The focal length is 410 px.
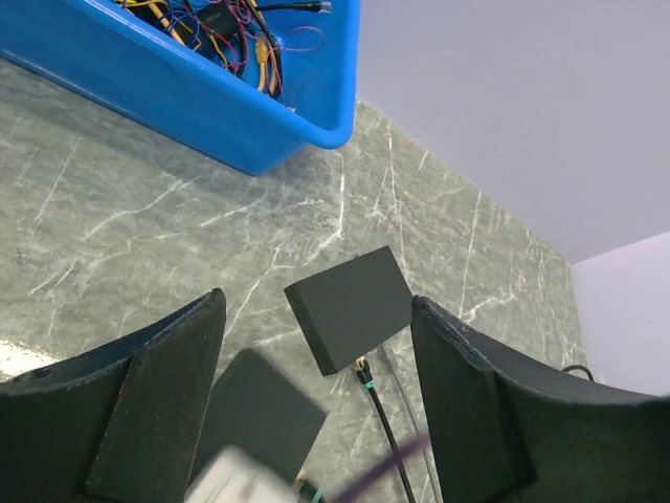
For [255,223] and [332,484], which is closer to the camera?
[332,484]

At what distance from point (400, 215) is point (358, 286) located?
0.595 feet

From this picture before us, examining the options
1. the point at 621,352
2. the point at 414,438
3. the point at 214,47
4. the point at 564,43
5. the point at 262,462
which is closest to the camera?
the point at 262,462

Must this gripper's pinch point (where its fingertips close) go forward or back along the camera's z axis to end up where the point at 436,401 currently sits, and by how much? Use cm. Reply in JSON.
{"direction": "back", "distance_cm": 3.5}

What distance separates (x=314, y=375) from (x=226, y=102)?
27.2 cm

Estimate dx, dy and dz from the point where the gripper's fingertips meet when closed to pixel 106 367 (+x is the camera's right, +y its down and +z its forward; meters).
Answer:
(-0.039, 0.005, -0.069)

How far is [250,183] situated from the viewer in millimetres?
455

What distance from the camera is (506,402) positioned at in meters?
0.07

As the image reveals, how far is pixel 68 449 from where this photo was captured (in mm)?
63

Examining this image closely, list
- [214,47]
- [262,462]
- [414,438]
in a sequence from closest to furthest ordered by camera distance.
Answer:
[262,462] < [214,47] < [414,438]

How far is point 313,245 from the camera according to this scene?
0.48 m

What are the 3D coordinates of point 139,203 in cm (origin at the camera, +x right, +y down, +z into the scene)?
(-17.6, -4.6, 37.0)

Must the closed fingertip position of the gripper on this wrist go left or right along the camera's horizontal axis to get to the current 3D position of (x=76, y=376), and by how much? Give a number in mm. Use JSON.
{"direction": "left", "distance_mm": 40}

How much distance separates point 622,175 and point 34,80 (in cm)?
85.5

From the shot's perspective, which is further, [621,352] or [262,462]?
[621,352]

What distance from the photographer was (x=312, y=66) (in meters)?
0.49

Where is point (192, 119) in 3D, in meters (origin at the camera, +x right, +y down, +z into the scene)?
(-0.131, -0.124, 0.378)

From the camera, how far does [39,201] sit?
0.32m

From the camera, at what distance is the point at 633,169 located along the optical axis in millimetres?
704

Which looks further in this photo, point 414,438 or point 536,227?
point 536,227

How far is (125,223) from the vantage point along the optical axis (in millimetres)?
356

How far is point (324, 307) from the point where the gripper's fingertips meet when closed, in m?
0.28

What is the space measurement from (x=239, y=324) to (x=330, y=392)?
0.12 meters

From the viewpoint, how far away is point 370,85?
63.5 centimetres

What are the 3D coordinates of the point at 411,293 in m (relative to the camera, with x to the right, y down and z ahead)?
(0.106, 0.054, 0.556)

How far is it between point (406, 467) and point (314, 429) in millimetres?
147

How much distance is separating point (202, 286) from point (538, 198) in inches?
26.74
